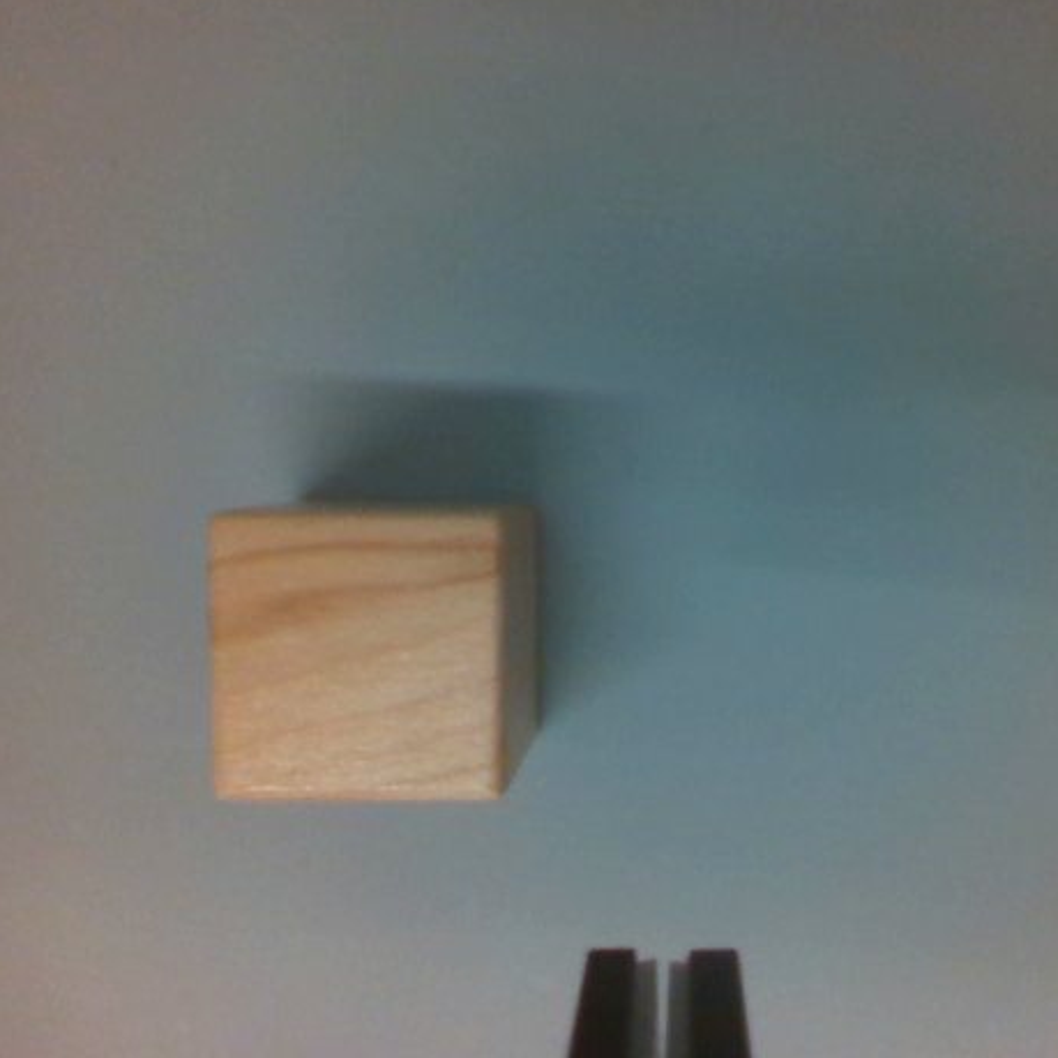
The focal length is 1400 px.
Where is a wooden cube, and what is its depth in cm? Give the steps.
Position in the image: (372, 632)
Edge pixels: (213, 653), (535, 653)
Size in the image = 535 − 213 = 322 px
Real size ≈ 5.2 cm
Depth = focal length × real size / size in the image = 1400 × 5.2 / 322 = 22.6 cm
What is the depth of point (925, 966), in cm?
25.6
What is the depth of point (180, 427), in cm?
25.4
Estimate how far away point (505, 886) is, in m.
0.257
